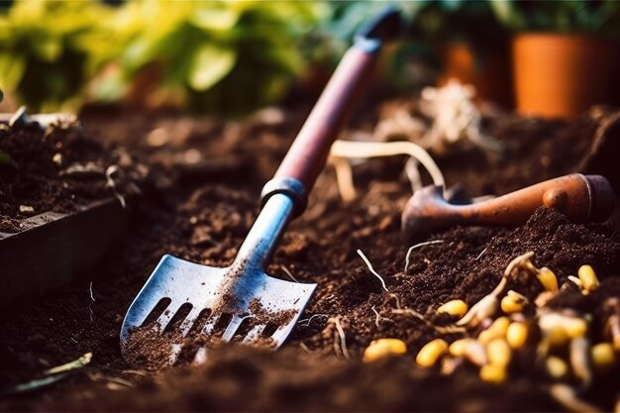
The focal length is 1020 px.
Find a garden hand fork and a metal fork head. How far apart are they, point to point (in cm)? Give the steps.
Garden hand fork: pixel (246, 276), depth ≈ 61.5 cm
Metal fork head: pixel (208, 311), depth ≈ 60.3 cm
Gap in the image plane ≈ 2.9 cm
Depth gap = 61.5 - 60.3 = 1.2 cm
Straight-line distance = sqrt(gap in the image plane^2 + depth gap^2) = sqrt(2.9^2 + 1.2^2) = 3.1 cm
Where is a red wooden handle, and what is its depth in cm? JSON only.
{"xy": [328, 117], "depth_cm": 73.0}
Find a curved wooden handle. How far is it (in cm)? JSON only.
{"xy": [511, 205], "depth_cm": 62.7}
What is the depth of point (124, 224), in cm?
70.8
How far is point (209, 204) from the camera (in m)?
0.773
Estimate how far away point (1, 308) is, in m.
0.586
